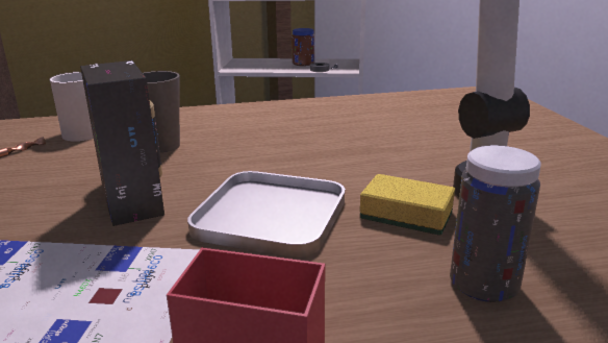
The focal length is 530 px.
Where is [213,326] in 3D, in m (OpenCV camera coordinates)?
(-0.064, 0.110, 0.376)

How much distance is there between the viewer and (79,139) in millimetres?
879

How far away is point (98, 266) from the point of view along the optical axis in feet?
1.786

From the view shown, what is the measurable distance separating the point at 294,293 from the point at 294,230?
0.588ft

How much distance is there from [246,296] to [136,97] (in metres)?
0.267

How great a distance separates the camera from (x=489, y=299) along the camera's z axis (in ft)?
1.581

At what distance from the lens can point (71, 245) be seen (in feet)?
1.907

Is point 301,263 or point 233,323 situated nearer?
point 233,323

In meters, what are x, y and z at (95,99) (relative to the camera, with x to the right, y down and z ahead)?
(-0.222, -0.076, 0.558)

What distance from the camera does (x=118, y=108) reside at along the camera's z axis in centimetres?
57.2

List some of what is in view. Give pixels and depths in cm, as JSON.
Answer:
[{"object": "tray", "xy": [269, 214], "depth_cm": 63.8}, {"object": "sponge", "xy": [407, 203], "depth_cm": 59.8}, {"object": "bin", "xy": [249, 333], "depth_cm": 37.1}]

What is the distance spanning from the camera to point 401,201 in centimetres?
60.1

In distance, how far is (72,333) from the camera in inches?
17.81

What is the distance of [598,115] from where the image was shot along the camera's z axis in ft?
8.212

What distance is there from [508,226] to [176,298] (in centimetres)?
27.6

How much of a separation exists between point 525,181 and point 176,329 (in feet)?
0.977
